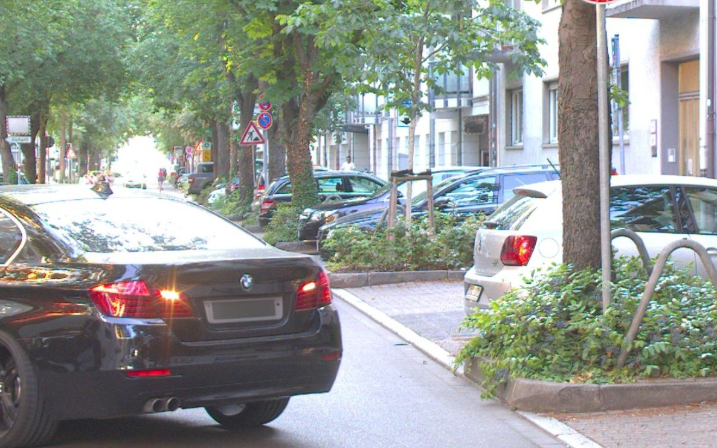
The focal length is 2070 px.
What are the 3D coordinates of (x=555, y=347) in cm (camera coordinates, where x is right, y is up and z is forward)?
(135, -84, 1424)

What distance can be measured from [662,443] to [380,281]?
48.8 ft

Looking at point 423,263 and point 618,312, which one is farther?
point 423,263

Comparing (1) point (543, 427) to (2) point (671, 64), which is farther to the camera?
(2) point (671, 64)

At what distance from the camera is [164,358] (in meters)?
10.7

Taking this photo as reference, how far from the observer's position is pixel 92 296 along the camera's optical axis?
35.6 feet

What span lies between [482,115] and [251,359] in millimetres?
48531

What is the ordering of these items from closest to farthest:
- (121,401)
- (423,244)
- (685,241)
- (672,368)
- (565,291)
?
(121,401) < (672,368) < (565,291) < (685,241) < (423,244)

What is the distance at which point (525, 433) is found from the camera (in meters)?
12.4

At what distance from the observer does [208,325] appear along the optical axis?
36.1 feet

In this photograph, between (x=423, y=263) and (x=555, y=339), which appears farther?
(x=423, y=263)

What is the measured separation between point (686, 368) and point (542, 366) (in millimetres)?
941

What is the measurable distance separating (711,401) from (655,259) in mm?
3542

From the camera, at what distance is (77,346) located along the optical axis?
1089 centimetres

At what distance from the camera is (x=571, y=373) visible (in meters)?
13.5

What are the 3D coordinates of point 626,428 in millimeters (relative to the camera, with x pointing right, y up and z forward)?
(1620, -1233, 12511)

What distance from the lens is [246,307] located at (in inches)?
436

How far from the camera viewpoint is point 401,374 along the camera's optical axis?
52.1ft

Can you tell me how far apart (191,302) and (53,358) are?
777 millimetres

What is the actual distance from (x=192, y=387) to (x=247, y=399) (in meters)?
0.38

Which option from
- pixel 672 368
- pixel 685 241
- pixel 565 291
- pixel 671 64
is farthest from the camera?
pixel 671 64

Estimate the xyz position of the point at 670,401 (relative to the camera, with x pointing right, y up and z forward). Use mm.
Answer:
(1965, -1113, 13036)

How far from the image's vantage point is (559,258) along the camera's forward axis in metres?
16.4
